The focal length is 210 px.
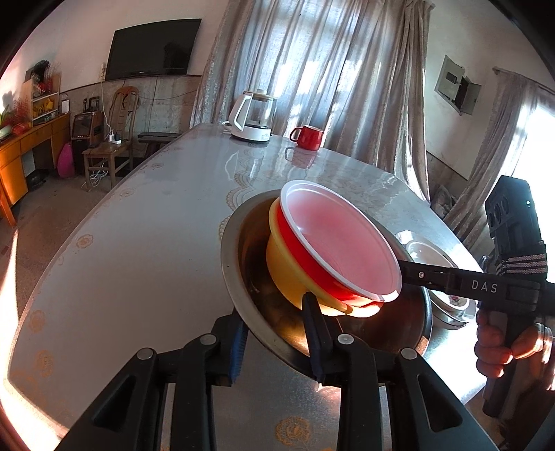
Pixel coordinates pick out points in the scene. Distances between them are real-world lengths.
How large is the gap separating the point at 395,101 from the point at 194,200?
2.02 meters

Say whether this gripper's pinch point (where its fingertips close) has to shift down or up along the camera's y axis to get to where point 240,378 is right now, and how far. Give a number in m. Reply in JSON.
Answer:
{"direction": "down", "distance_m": 0.072}

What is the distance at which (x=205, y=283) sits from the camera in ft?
0.66

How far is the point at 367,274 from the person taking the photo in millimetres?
161

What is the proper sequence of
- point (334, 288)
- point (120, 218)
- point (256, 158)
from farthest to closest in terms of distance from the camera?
point (256, 158) > point (120, 218) > point (334, 288)

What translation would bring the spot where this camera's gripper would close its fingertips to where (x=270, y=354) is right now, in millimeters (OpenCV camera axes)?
(-4, 61, 33)

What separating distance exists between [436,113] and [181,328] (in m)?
2.91

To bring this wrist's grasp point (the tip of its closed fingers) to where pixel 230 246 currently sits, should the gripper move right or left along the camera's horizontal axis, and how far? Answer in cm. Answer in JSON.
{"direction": "left", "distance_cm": 2.6}

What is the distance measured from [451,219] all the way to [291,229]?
9.155 feet

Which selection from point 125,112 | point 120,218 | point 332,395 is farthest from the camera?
point 125,112

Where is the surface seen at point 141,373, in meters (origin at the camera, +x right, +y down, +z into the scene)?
(-0.047, 0.045, 0.052)

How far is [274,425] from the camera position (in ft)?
0.38

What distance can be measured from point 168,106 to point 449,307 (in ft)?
7.52

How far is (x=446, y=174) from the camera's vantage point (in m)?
2.13

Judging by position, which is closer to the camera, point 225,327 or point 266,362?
point 225,327

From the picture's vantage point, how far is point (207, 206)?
0.30 metres

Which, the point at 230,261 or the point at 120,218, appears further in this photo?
the point at 120,218

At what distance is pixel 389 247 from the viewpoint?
17.0 centimetres

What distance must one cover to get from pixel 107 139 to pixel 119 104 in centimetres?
38.0

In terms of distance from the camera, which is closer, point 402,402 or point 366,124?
point 402,402

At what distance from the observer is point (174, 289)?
18.5 centimetres

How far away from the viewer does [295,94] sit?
150.3 centimetres

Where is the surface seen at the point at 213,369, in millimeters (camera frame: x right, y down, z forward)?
(-22, 45, 64)

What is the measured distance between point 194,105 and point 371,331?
2042 millimetres

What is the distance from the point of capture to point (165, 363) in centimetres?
6.4

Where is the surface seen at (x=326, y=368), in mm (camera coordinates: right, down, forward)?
(18, 46, 66)

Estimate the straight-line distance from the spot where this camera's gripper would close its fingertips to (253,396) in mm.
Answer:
85
